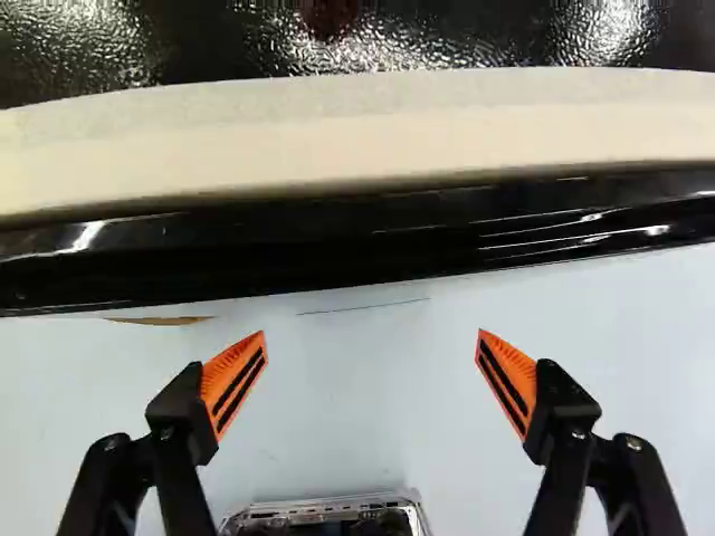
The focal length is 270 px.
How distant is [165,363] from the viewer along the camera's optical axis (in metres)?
0.847

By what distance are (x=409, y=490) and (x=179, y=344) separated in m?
0.858

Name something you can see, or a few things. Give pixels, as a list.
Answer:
- fridge (358, 240)

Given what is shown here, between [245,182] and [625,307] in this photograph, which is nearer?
[245,182]

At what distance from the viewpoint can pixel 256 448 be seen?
0.829m

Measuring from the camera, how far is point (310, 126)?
111mm

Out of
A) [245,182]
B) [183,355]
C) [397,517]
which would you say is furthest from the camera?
[183,355]

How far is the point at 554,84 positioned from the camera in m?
0.124

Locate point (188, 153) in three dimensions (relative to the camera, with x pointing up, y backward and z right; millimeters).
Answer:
(54, -112, -77)

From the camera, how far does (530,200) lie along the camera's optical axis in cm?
12.9

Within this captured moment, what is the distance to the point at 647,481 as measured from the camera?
0.283 feet

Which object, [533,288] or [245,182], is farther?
[533,288]

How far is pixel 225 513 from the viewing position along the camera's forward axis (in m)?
0.796

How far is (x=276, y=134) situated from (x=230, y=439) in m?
0.992

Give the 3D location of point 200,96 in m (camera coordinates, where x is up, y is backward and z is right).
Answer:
(0.078, -0.111, -0.071)

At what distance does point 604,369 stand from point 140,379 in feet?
5.111

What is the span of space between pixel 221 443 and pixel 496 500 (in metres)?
0.893

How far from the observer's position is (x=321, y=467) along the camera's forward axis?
82.7 centimetres
